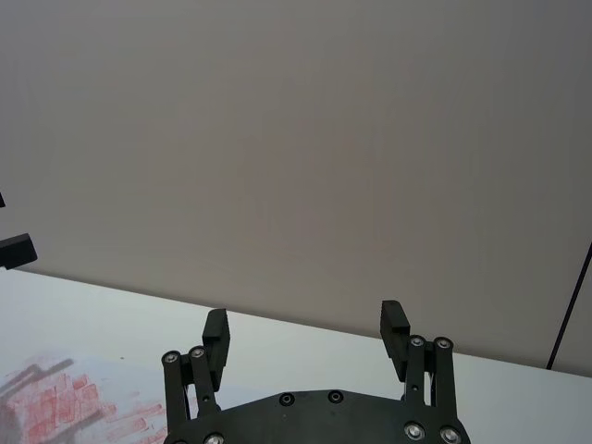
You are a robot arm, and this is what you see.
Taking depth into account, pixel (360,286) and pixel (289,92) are 9 inches apart.
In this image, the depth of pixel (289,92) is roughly 14 inches.
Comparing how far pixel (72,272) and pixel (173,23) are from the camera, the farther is pixel (72,272).
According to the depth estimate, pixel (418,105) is 13 inches from the camera.
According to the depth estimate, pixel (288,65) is 13 inches from the camera.
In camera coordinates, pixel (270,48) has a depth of 13 inches.
